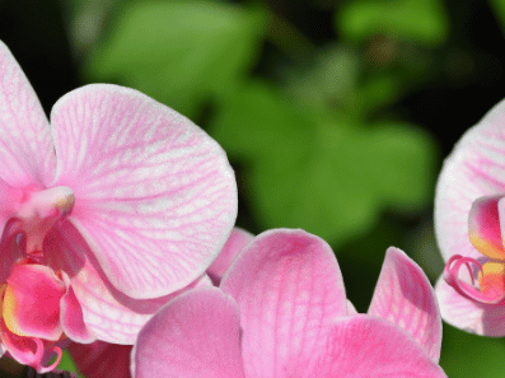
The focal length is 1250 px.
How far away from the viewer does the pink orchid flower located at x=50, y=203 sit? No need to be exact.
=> It's about 11 inches away.
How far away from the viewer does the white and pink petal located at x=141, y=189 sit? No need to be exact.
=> It's about 12 inches away.
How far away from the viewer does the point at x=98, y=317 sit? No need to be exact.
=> It's about 12 inches away.
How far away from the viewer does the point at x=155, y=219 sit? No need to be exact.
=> It's about 12 inches away.
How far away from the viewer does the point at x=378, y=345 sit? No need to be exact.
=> It's about 11 inches away.
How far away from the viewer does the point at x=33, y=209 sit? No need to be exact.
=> It's about 11 inches away.
